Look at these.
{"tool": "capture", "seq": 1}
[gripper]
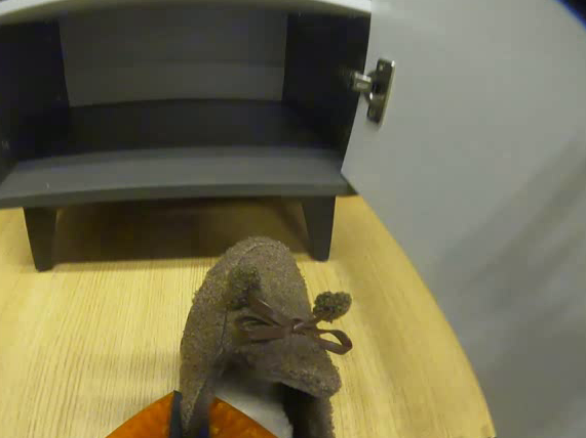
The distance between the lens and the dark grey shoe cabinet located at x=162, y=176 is 28.4 cm.
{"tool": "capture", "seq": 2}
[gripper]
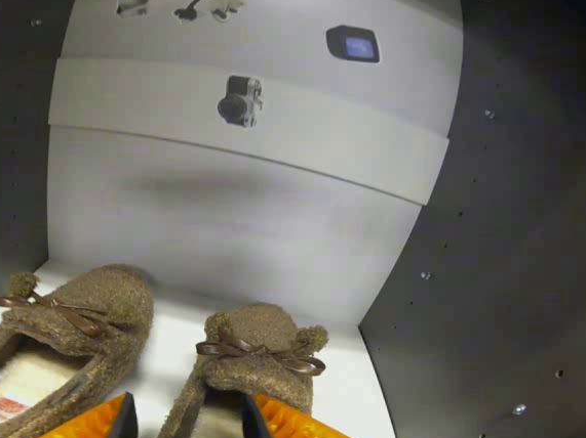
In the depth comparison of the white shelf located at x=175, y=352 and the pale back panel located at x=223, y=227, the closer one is the white shelf.
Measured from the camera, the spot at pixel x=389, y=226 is 32.2 cm away.
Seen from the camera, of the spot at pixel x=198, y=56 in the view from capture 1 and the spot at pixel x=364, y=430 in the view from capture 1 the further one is the spot at pixel x=198, y=56 in the view from capture 1.
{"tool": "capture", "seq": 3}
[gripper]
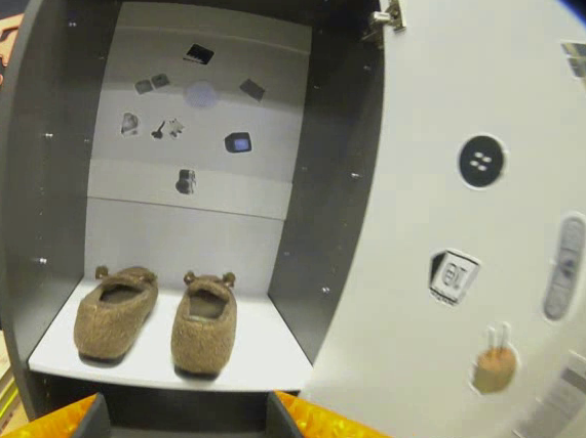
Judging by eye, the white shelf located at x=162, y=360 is 33.9 cm from the camera.
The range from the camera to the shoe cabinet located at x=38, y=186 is 29.1 cm.
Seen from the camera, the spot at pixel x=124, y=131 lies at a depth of 51.8 cm.
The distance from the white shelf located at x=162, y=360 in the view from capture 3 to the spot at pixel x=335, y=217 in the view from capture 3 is 29.5 cm.
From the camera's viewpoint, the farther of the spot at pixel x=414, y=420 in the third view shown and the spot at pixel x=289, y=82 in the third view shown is the spot at pixel x=289, y=82 in the third view shown.
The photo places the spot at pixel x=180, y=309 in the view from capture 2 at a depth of 30.3 cm.
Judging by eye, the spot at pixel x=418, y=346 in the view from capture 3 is 23.1 cm from the camera.
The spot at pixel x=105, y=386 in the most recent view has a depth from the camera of 45.1 cm.
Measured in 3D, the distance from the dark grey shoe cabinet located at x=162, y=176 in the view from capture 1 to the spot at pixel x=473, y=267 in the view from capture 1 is 25.9 cm.
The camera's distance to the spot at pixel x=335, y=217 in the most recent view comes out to 43.4 cm.
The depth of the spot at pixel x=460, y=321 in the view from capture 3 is 20.0 cm.
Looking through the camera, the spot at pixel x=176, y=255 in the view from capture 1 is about 37.2 cm away.
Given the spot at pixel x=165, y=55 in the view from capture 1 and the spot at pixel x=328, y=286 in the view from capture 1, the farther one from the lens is the spot at pixel x=165, y=55 in the view from capture 1.
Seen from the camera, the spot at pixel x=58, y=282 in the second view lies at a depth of 26.9 cm.
